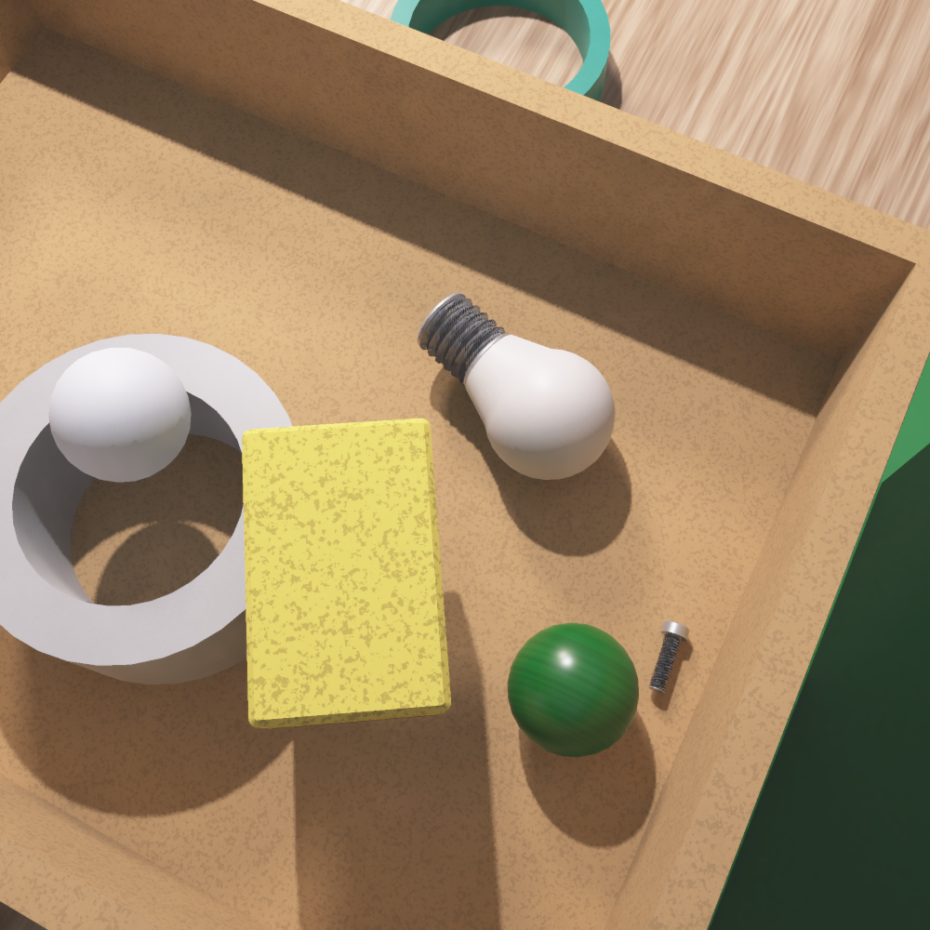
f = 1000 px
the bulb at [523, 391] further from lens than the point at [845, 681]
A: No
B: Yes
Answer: A
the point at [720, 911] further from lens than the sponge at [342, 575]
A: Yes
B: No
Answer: A
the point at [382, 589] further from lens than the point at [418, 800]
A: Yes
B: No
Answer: B
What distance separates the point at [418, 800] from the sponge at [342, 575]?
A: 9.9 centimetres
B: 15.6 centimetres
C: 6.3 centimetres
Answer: A
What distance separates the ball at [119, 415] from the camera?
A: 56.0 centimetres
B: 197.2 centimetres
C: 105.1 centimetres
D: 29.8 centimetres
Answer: D
